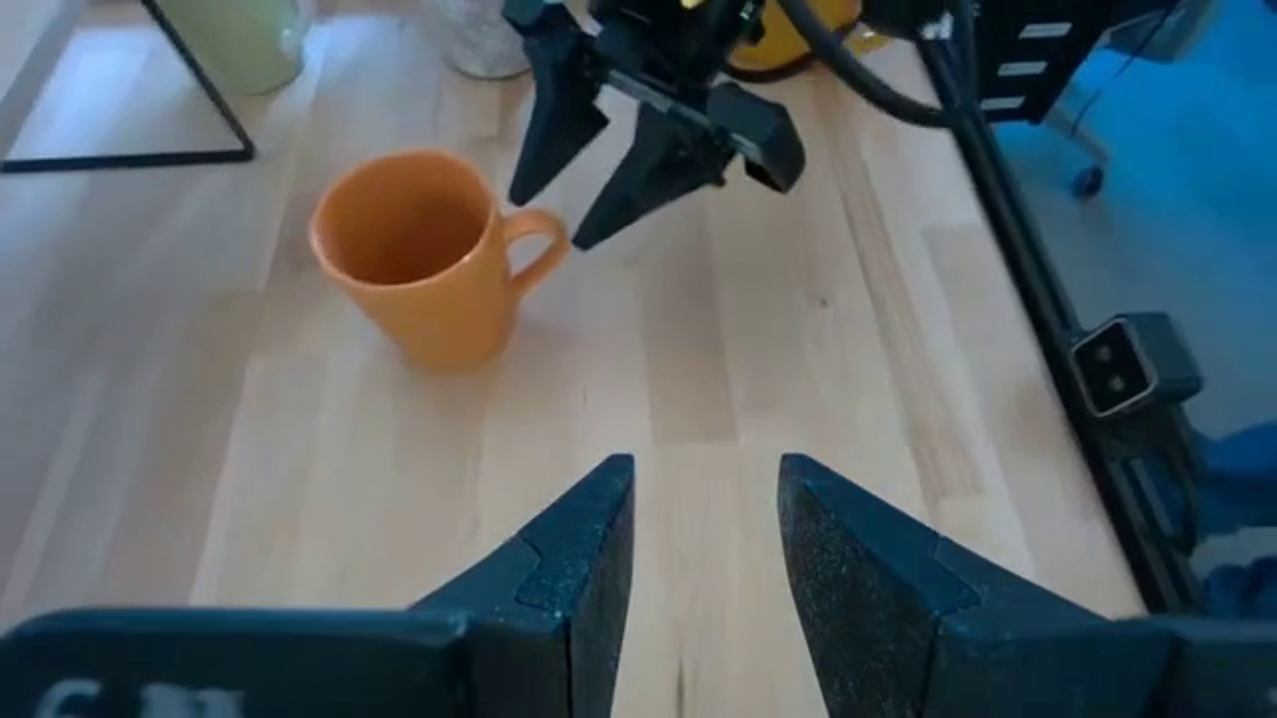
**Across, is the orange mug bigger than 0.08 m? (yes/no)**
Yes

